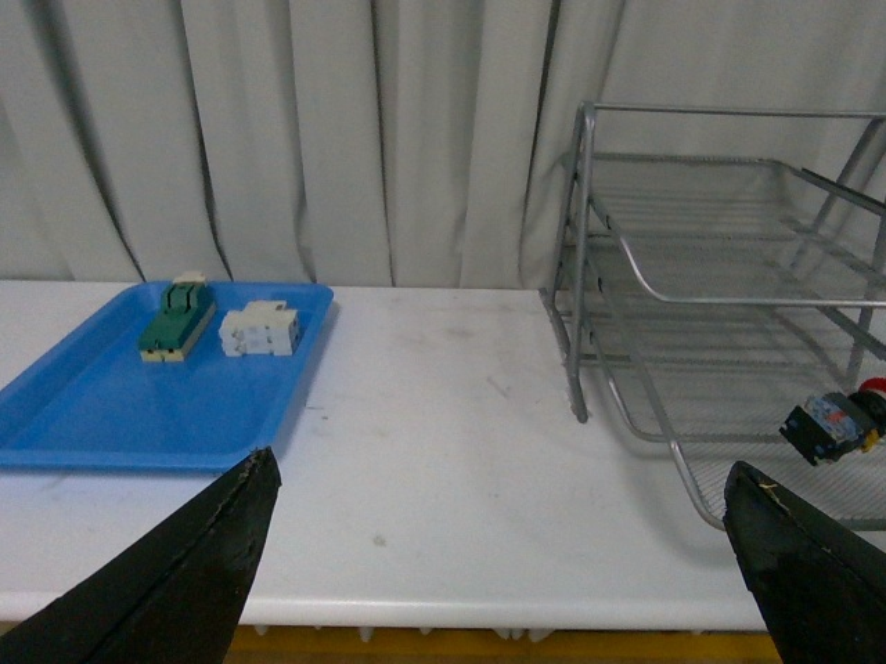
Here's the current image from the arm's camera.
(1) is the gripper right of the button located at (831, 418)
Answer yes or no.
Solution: No
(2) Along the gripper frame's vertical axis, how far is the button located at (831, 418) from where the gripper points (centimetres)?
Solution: down 13.3
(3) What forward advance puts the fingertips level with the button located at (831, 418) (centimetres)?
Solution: 18.0
